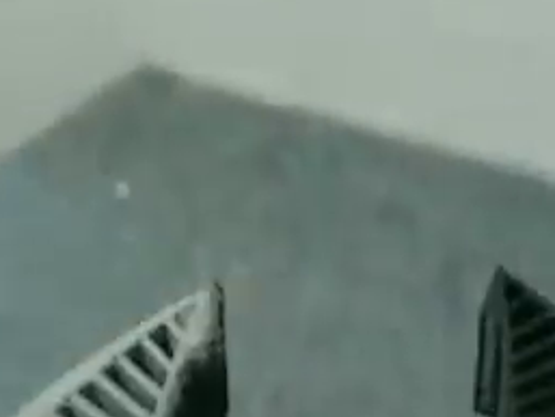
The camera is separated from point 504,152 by 46.3 centimeters.
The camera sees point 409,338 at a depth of 37.5 centimeters.
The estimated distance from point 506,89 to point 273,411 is 18.9 centimeters.
